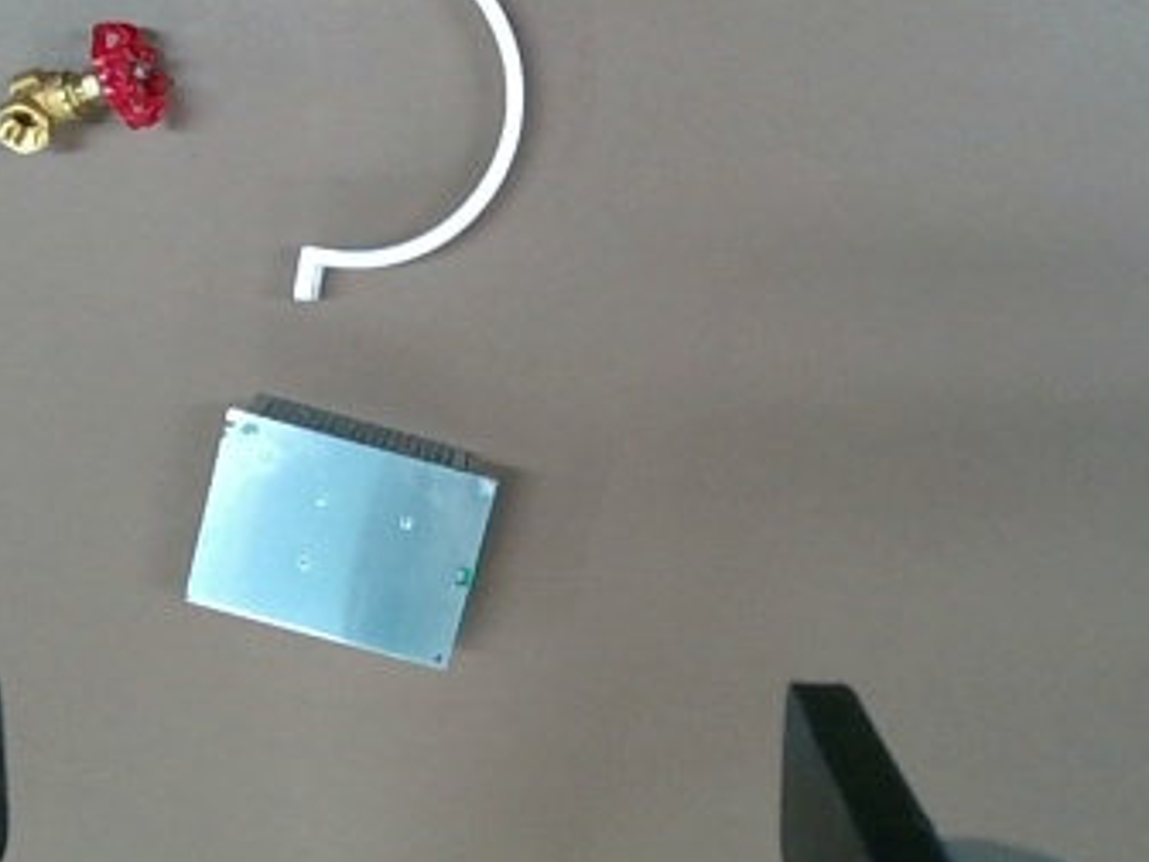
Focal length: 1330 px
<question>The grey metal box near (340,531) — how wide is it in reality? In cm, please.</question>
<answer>Best guess: 13.0 cm.</answer>
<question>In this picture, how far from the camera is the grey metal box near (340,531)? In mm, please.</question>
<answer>About 624 mm from the camera.</answer>
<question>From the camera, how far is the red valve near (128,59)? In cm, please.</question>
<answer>59.6 cm, roughly.</answer>
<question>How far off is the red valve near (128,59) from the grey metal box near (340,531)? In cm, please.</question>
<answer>Roughly 23.8 cm.</answer>
